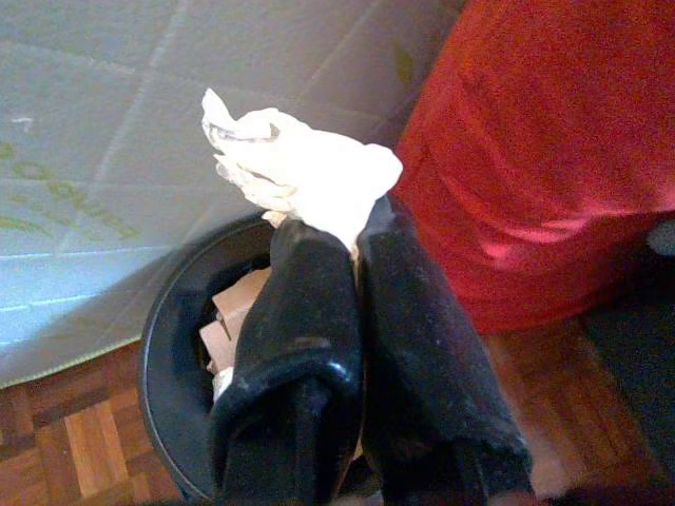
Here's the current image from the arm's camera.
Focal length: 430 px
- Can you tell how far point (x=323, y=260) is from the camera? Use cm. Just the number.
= 6.6
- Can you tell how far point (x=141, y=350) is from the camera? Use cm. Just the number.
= 37.9
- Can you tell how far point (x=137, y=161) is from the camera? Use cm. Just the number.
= 29.4
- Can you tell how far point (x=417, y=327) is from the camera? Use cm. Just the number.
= 6.0
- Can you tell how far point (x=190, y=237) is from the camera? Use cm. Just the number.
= 43.3
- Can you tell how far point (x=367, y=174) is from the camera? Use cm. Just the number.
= 8.5
